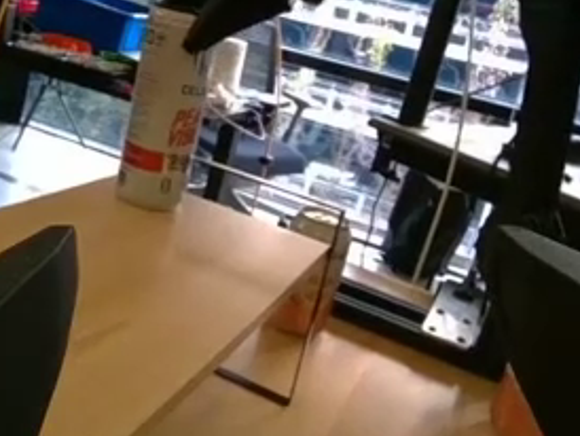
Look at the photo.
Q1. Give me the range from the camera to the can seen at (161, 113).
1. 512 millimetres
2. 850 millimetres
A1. 1

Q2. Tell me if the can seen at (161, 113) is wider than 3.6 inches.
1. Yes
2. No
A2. 2

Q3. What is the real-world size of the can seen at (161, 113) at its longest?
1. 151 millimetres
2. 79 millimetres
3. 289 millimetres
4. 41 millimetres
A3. 1

